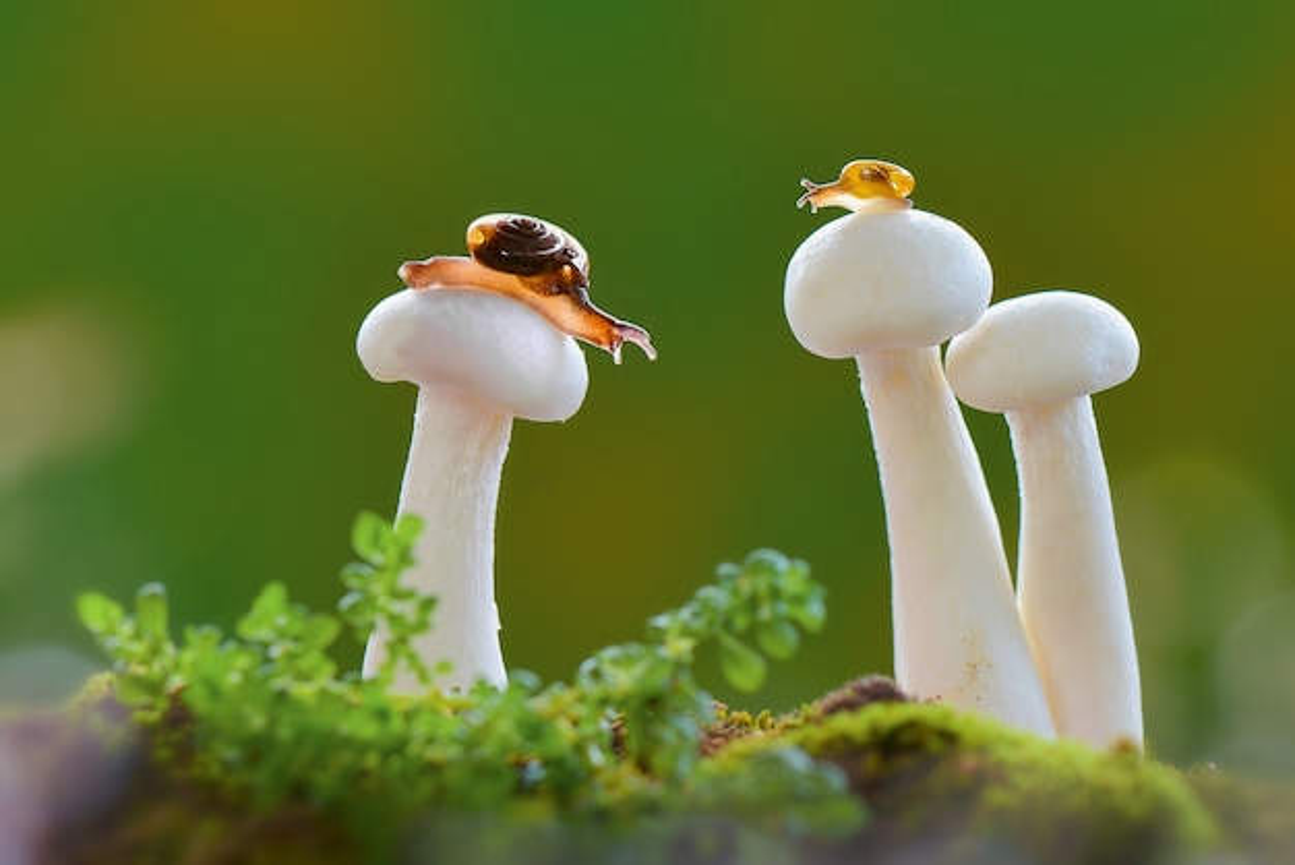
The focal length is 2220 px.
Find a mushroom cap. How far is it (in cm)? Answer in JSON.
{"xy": [476, 350], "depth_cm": 16.9}
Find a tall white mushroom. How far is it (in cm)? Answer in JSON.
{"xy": [921, 433], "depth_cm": 17.8}
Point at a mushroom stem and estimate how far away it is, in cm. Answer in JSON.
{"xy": [944, 547], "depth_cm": 17.6}
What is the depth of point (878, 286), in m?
0.168
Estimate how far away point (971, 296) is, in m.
0.169
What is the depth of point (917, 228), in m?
0.170
